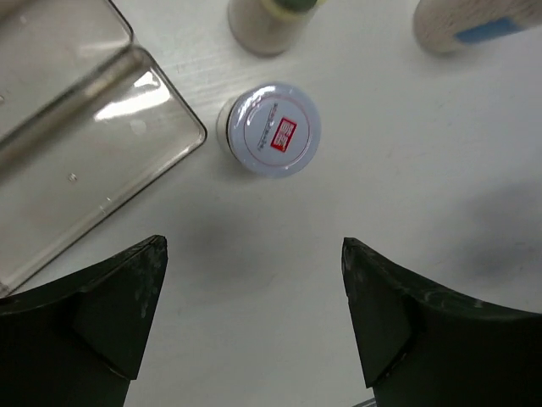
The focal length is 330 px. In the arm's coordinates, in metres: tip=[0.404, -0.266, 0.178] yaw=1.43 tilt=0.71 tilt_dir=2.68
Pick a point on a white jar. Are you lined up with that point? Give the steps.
White jar: at (449, 25)
Spot straight below the gripper: (213, 186)
Offset right in the image: about 0.200 m
Offset up in the image: about 0.140 m
Image right, in the arm's axes = (cos(yaw), sin(yaw)) = (cos(1.43), sin(1.43)) = (0.140, 0.990)
Image up, in the arm's axes = (-sin(yaw), cos(yaw)) = (-0.990, 0.140)
Move = offset right * image right + offset up * image up = 0.200 * (0.140, 0.990) + 0.140 * (-0.990, 0.140) = (-0.111, 0.218) m
Target = tip + move = (0.404, -0.266) + (-0.111, 0.218) = (0.293, -0.048) m
Distance to move = sqrt((-0.111)^2 + 0.218^2) = 0.245 m
Lined up (within 0.02 m)? 0.245 >= 0.02, so no
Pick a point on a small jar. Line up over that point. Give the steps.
Small jar: at (268, 127)
Spot straight below the gripper: (213, 186)
Offset right in the image: about 0.027 m
Offset up in the image: about 0.052 m
Image right, in the arm's axes = (cos(yaw), sin(yaw)) = (cos(1.43), sin(1.43)) = (0.140, 0.990)
Image up, in the arm's axes = (-sin(yaw), cos(yaw)) = (-0.990, 0.140)
Move = offset right * image right + offset up * image up = 0.027 * (0.140, 0.990) + 0.052 * (-0.990, 0.140) = (-0.048, 0.034) m
Target = tip + move = (0.404, -0.266) + (-0.048, 0.034) = (0.356, -0.232) m
Distance to move = sqrt((-0.048)^2 + 0.034^2) = 0.059 m
Lined up to begin with (within 0.02 m)? 0.059 >= 0.02, so no
